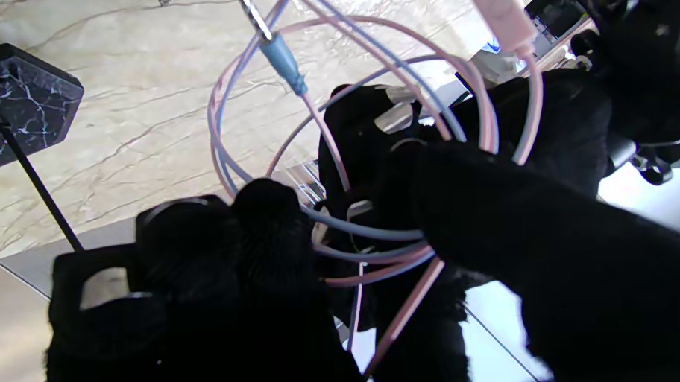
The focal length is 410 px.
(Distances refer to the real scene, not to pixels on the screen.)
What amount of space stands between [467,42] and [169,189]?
619 millimetres

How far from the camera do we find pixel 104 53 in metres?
0.253

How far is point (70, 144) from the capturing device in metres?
0.300

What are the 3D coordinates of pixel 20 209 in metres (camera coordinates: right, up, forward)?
(-0.273, -0.016, 0.326)

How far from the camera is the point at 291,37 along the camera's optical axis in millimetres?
385

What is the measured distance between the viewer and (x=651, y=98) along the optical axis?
175mm

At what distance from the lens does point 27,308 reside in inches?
15.90

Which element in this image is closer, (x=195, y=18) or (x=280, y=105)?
(x=195, y=18)

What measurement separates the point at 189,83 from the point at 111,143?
0.085 m

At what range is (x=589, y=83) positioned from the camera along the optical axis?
0.166 meters

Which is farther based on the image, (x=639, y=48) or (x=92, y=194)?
(x=92, y=194)

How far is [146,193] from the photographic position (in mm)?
455

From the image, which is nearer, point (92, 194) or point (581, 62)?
point (581, 62)

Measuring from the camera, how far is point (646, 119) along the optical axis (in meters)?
0.177

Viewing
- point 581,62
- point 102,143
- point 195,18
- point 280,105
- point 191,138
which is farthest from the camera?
point 280,105

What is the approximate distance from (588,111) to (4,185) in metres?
0.371

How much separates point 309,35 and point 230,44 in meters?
0.100

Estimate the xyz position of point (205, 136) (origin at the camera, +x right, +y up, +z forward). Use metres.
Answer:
(-0.147, 0.059, 0.434)

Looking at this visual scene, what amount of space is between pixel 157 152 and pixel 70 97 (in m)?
0.152

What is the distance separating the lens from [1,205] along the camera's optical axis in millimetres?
305

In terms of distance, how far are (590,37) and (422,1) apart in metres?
0.362

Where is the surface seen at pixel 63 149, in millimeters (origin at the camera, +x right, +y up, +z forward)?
(-215, 32, 300)

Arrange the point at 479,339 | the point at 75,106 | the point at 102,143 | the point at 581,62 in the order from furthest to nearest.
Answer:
the point at 479,339 → the point at 102,143 → the point at 75,106 → the point at 581,62
